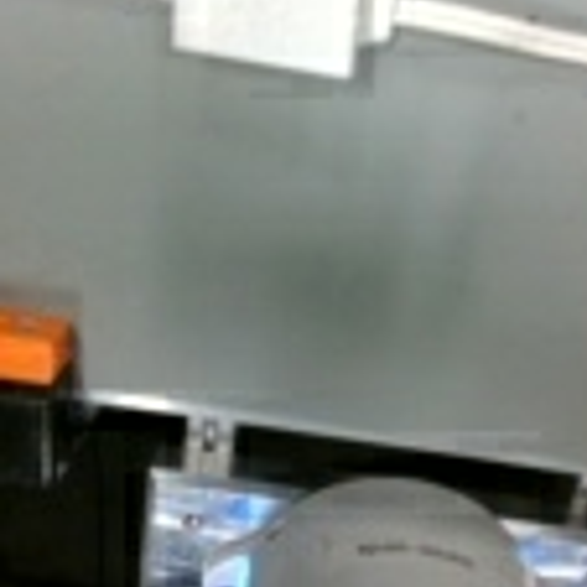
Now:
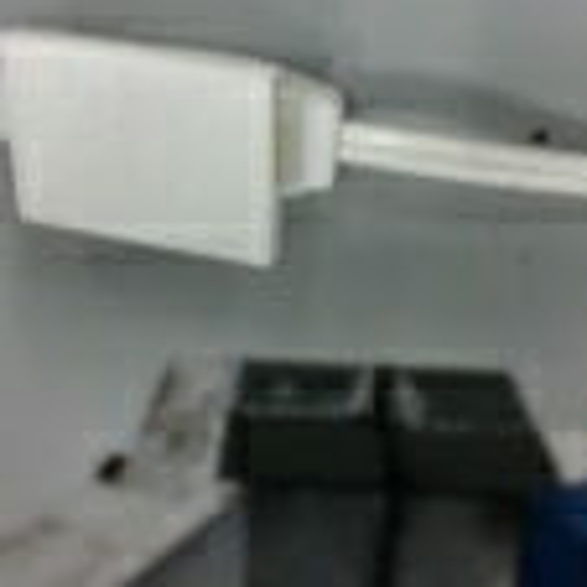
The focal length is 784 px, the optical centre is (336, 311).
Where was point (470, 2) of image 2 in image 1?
out of view
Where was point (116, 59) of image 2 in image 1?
out of view
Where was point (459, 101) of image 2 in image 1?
out of view
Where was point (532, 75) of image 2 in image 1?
out of view
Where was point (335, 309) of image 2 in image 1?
[380, 154]
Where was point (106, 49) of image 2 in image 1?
out of view
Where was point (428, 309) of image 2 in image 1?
[449, 156]
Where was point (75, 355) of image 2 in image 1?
[181, 187]
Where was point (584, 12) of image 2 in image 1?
out of view
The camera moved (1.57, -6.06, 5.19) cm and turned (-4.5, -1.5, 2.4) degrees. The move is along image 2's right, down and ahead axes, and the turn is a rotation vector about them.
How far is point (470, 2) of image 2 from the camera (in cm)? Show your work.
Match in image 1: out of view, so can't triangulate
Depth by eye ≈ 13.3 cm
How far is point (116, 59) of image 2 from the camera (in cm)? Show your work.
Match in image 1: out of view, so can't triangulate
Depth by eye ≈ 11.4 cm
